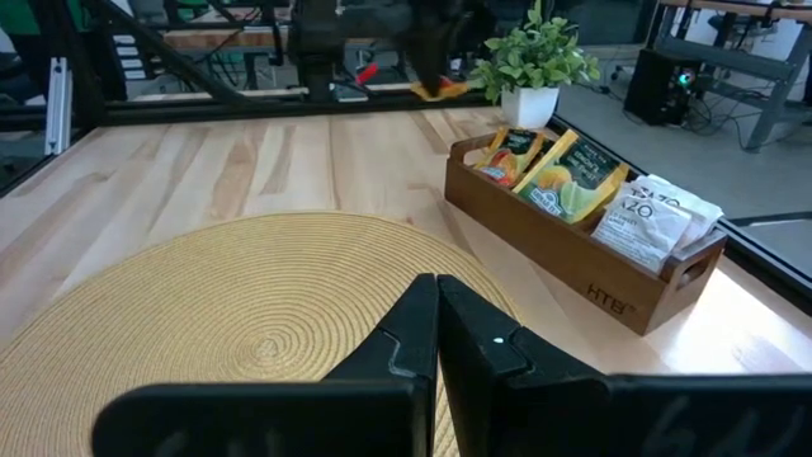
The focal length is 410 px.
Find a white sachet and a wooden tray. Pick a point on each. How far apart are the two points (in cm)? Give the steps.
White sachet: pixel (643, 224), depth ≈ 28.2 cm
Wooden tray: pixel (641, 297), depth ≈ 28.4 cm
Difference across the image ≈ 5.1 cm
Depth difference = 28.4 - 28.2 = 0.2 cm
Straight-line distance = √(difference across the image² + depth difference²) = √(5.1² + 0.2²) = 5.1 cm
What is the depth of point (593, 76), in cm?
61.7
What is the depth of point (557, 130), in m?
0.660
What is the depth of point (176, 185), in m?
0.490
